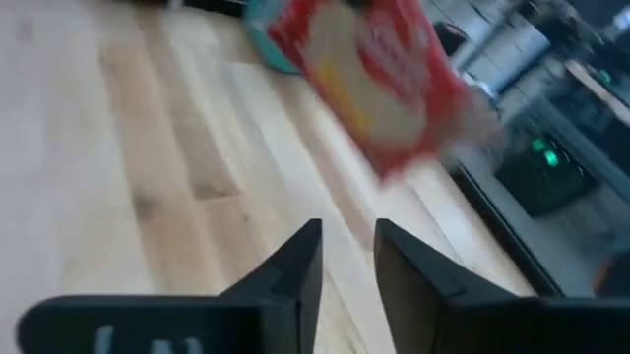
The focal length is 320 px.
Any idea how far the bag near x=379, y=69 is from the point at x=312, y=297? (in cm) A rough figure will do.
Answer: about 20 cm
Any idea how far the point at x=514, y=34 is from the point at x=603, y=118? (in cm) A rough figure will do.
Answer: about 105 cm
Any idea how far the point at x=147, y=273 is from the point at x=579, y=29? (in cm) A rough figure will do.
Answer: about 332 cm
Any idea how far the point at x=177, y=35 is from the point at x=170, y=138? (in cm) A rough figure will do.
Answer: about 16 cm
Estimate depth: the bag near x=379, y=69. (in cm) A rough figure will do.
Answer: about 24 cm
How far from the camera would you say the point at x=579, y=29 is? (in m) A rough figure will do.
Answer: about 2.45 m
